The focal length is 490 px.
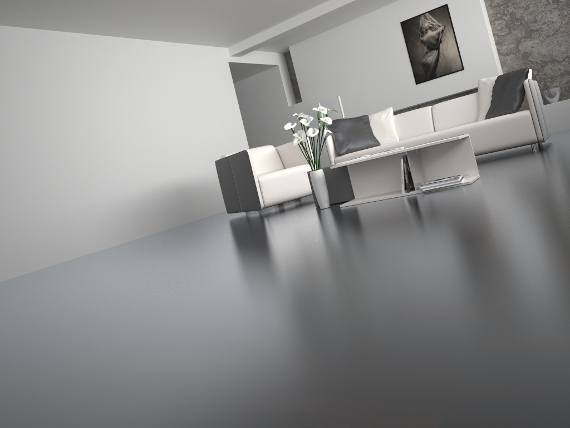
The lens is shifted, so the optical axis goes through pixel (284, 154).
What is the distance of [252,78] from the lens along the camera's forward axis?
368 inches

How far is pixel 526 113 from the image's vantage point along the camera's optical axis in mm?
4612

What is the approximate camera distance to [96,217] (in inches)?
213

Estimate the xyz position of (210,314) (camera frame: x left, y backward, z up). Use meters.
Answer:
(0.23, -1.50, -0.49)

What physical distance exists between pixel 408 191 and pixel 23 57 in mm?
4186

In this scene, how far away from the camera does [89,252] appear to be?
525cm

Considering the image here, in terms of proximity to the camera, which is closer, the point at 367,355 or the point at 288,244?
the point at 367,355

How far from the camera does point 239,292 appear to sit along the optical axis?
1698mm

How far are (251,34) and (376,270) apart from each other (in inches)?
252

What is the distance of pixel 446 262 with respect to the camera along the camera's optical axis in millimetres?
1431

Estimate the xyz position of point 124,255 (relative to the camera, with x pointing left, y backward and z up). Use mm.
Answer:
(1344, -4103, -839)

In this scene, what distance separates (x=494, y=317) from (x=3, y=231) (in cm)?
479

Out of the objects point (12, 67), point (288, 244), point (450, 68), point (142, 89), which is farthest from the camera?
point (450, 68)

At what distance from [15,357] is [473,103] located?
5.01 meters

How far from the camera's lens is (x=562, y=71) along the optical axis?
22.0ft

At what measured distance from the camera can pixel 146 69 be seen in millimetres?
6434

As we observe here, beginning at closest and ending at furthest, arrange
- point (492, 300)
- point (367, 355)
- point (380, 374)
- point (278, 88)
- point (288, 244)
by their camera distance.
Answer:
point (380, 374)
point (367, 355)
point (492, 300)
point (288, 244)
point (278, 88)

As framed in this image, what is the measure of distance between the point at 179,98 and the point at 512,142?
426 centimetres

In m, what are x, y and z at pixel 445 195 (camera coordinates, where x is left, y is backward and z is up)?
(-0.96, -2.93, -0.24)

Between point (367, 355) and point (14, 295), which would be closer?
point (367, 355)

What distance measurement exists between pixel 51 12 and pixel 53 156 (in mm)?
1482

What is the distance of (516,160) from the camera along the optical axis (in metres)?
4.01

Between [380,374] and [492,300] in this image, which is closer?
[380,374]
